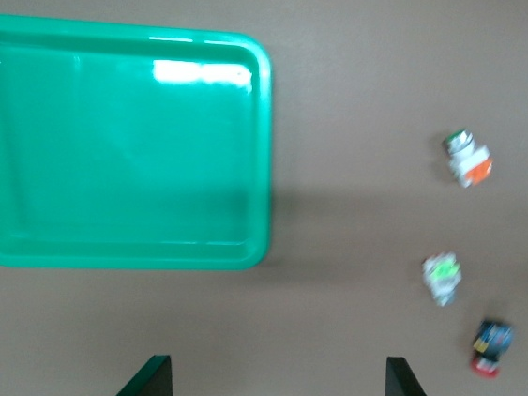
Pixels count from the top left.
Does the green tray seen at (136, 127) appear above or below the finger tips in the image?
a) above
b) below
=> a
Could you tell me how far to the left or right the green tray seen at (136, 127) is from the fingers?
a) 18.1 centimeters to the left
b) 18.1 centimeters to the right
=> a
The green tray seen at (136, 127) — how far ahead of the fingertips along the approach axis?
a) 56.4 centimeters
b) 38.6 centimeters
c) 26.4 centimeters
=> c
